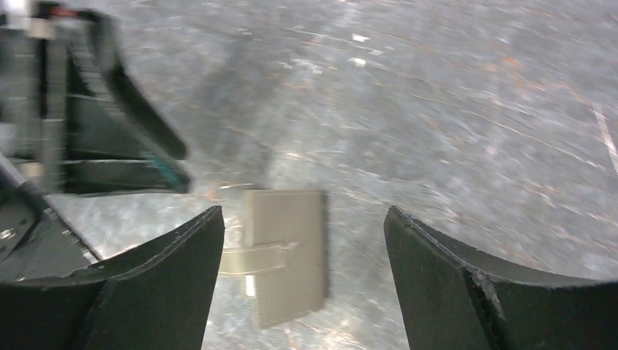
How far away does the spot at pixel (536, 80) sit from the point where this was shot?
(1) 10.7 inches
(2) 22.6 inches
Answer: 1
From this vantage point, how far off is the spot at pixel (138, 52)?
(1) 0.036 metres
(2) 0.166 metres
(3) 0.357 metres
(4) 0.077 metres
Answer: 3
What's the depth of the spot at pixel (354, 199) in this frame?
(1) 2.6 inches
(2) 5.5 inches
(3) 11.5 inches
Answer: 3
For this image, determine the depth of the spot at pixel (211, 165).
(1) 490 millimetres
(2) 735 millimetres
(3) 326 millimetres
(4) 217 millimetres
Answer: 3
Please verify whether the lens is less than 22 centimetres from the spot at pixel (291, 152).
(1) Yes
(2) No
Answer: 2
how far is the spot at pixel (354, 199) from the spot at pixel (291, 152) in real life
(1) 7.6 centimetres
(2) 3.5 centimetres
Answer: 1
